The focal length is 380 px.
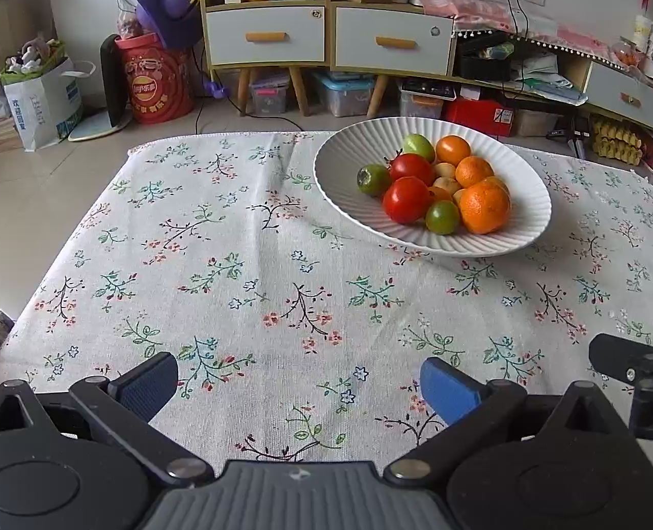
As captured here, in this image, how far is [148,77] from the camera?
43.24 inches

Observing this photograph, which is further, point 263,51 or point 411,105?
point 411,105

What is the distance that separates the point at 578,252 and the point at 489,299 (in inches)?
5.46

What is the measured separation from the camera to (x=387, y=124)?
380mm

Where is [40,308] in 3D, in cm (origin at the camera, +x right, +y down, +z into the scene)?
(-23.7, 3.6, 24.9)

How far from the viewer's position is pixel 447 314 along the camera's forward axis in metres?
0.261

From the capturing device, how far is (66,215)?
2.882 feet

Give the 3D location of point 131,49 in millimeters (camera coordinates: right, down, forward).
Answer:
(-648, -744, 1014)

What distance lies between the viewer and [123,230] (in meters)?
0.318

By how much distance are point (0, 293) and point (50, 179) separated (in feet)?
1.659

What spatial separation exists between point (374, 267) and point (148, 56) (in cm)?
121.5

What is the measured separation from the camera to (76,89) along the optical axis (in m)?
1.174

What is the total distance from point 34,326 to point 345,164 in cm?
30.5

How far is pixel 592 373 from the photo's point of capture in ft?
0.735

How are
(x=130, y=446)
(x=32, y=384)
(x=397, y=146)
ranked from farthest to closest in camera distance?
(x=397, y=146)
(x=32, y=384)
(x=130, y=446)

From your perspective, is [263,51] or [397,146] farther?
[263,51]

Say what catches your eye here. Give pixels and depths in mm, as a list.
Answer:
- floral tablecloth [260, 279]: 278 mm

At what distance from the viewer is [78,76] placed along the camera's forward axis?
3.484 feet
